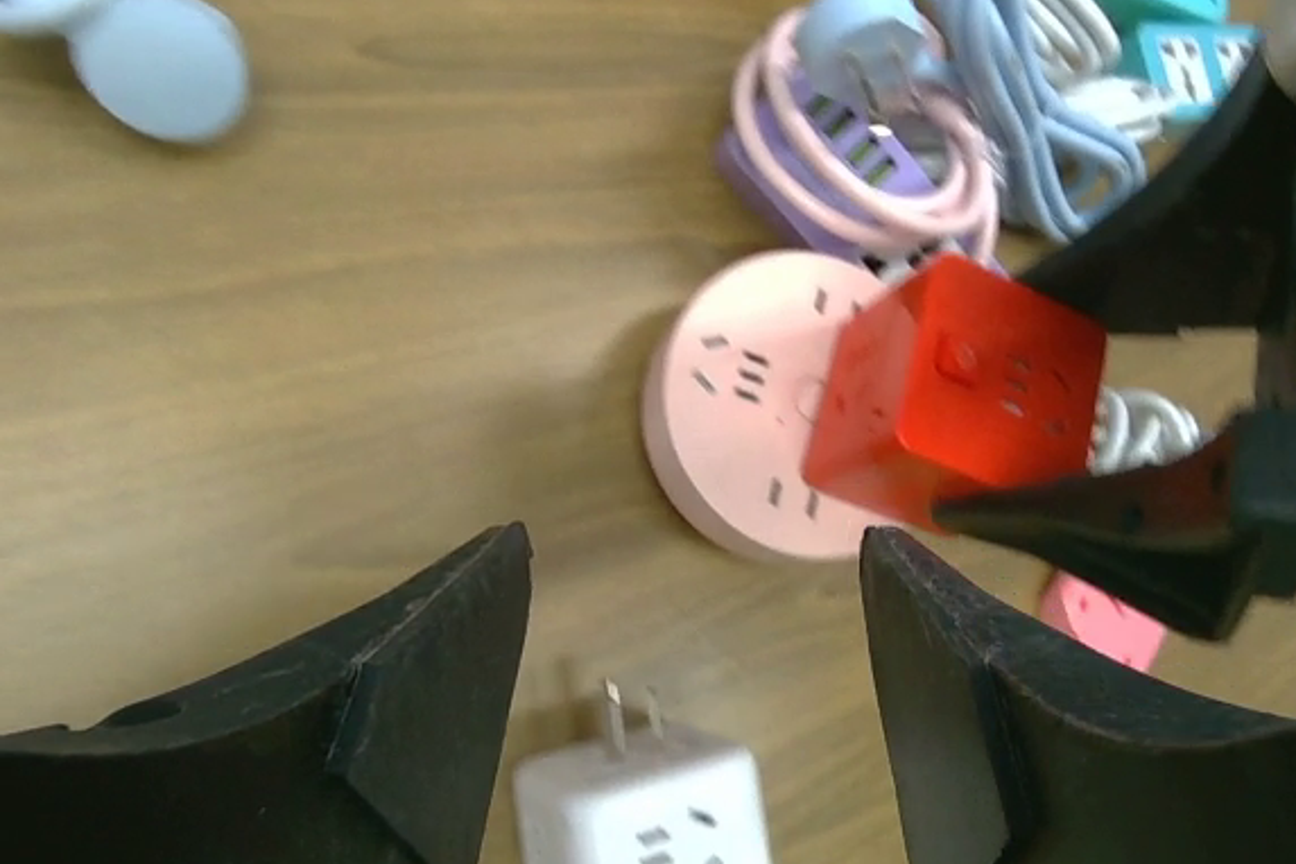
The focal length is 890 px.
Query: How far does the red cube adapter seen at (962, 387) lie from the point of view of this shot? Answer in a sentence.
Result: The red cube adapter seen at (962, 387) sits about 23.0 cm away.
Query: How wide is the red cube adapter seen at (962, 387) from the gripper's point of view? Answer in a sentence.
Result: I'd say 8.0 cm.
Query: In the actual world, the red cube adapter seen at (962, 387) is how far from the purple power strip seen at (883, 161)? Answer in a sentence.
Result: They're about 11.3 cm apart.
